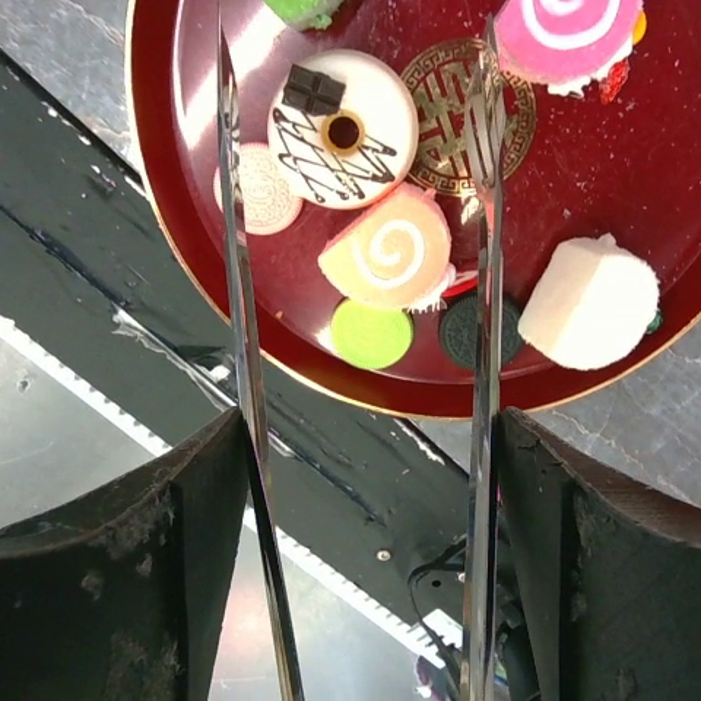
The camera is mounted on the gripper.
the red plate located at 682,167 L-R distance from jaws = Right by 15.2 cm
the red plate located at 682,167 observed depth = 27.6 cm
the orange pastry located at 387,262 lateral offset from jaws = Right by 0.7 cm
fingers to the pink swirl roll located at 552,43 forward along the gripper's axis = 15.7 cm
the pink swirl roll located at 552,43 L/R of the gripper = Right
